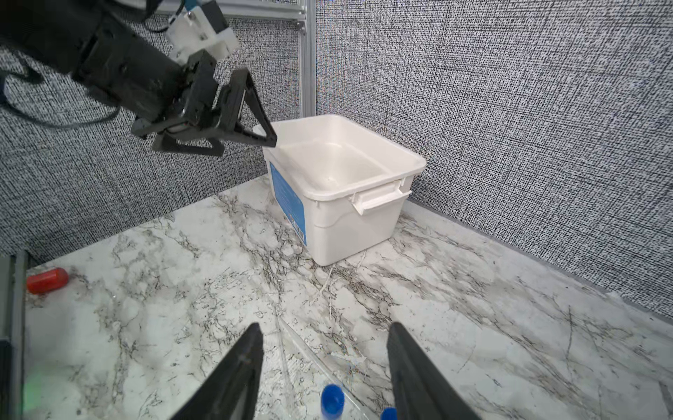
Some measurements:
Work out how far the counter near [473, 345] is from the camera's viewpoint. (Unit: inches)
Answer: 13.3 in
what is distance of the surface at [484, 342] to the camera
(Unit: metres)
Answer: 0.341 m
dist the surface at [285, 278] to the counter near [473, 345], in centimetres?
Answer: 30.5 cm
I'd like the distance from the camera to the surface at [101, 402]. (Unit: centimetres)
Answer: 27.8 cm
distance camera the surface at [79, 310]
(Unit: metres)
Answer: 0.366 m
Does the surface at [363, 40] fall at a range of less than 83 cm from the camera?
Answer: Yes
